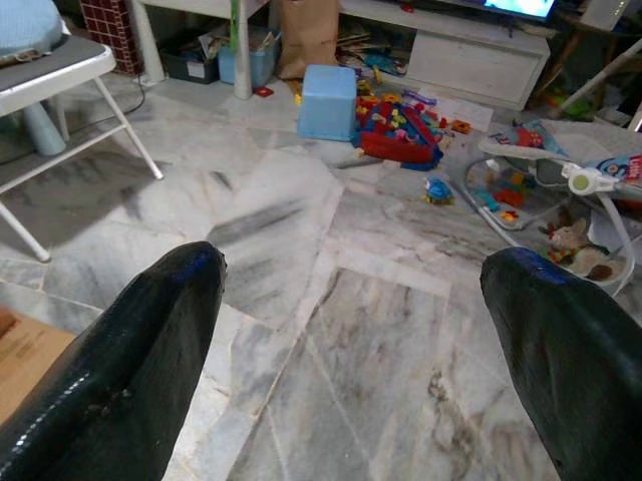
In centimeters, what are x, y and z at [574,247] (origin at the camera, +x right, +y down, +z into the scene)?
(74.7, 3.3, 120.3)

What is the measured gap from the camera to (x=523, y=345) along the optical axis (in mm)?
83

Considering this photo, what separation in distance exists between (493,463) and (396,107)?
134.9cm

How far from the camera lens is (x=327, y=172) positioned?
141.4 centimetres

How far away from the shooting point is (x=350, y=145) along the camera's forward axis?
61.10 inches

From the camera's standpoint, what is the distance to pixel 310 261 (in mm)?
1123

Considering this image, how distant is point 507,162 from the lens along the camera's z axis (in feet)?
4.16

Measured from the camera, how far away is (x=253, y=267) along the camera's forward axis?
1085 millimetres

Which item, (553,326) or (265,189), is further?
(265,189)

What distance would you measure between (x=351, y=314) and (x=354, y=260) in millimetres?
181

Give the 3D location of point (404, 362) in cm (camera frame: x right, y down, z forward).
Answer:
(19.1, 29.2, 94.1)

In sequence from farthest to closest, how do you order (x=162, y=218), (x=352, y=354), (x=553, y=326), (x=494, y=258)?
(x=162, y=218) > (x=352, y=354) > (x=494, y=258) > (x=553, y=326)

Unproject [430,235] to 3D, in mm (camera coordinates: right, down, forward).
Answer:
(332, 0, 1243)

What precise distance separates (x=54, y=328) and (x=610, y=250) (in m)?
1.48

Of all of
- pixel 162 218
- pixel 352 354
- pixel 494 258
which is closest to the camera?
pixel 494 258

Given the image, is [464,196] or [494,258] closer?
[494,258]

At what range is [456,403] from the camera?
2.918ft

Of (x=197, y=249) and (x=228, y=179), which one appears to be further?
(x=228, y=179)

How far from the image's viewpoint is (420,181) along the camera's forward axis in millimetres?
1434

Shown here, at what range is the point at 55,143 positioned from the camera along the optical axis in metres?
1.33

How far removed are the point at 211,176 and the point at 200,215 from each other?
0.620 feet

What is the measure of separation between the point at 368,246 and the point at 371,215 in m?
0.13

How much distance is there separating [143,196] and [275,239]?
0.43 m
